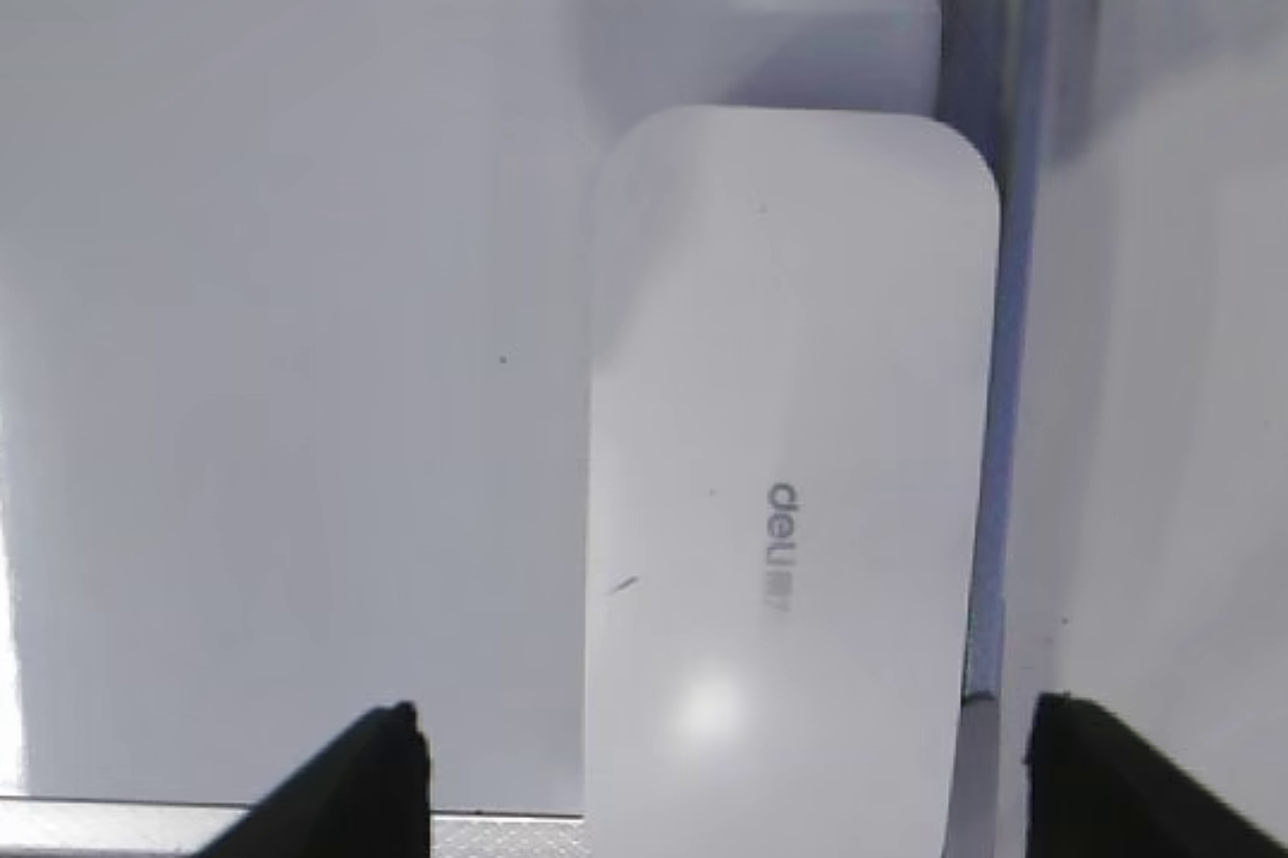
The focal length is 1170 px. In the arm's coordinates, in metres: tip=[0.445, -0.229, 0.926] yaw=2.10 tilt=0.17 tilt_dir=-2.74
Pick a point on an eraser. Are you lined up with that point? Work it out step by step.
Eraser: pixel (787, 500)
Where the gripper would land: (706, 587)
Offset right in the image ≈ 0.013 m
Offset up in the image ≈ 0.014 m
Image right, in the arm's axes = (cos(yaw), sin(yaw)) = (cos(2.10), sin(2.10)) = (-0.505, 0.863)
Image up, in the arm's axes = (-sin(yaw), cos(yaw)) = (-0.863, -0.505)
Move = offset right · image right + offset up · image up = 0.013 · (-0.505, 0.863) + 0.014 · (-0.863, -0.505) = (-0.019, 0.004) m
Goal = tip + move = (0.445, -0.229) + (-0.019, 0.004) = (0.426, -0.225) m
Length of the move = √((-0.019)² + 0.004²) = 0.019 m
Lined up (within 0.02 m)? 0.019 < 0.02, so yes
